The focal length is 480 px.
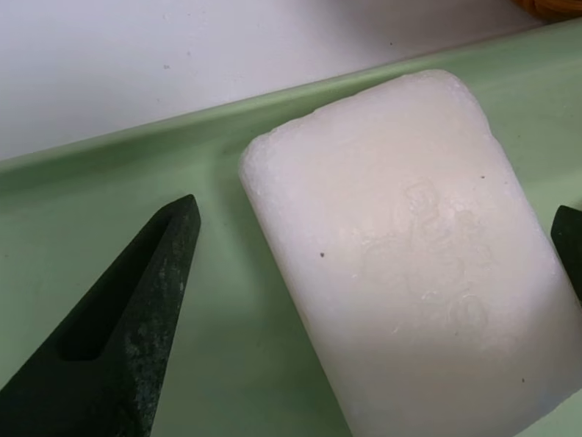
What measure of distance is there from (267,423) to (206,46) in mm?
108

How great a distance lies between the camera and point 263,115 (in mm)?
129

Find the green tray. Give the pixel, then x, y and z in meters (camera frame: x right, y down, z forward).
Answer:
(0, 259), at (-0.075, 0.011, 0.130)

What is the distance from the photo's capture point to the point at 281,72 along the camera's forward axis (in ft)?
0.469

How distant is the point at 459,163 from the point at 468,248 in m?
0.019

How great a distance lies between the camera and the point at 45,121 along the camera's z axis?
0.458ft

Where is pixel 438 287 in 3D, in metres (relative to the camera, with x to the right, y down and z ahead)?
(0.031, 0.015, 0.098)

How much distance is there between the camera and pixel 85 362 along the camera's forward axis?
7.6 cm

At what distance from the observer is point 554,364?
9.4 centimetres

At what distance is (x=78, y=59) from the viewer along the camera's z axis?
144 millimetres

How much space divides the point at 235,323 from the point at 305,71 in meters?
0.076

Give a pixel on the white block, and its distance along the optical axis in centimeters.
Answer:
[416, 273], 9.9 centimeters

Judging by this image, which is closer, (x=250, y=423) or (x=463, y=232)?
(x=463, y=232)

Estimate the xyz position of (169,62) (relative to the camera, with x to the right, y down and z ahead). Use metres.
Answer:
(-0.035, -0.045, 0.143)

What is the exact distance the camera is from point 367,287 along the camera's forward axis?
0.099 meters

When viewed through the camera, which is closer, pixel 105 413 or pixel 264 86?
pixel 105 413

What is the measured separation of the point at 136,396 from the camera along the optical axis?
0.084m

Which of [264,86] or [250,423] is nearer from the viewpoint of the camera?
[250,423]
